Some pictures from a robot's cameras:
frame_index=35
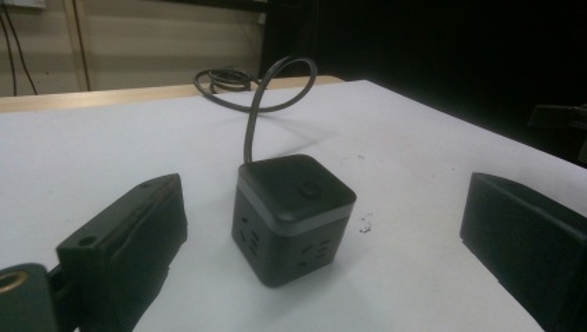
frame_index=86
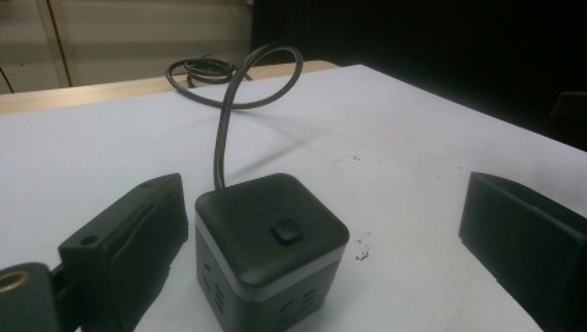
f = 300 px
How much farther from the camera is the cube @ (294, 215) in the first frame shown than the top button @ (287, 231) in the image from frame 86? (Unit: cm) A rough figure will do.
3 centimeters
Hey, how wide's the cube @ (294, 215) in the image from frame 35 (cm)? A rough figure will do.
Around 7 centimeters
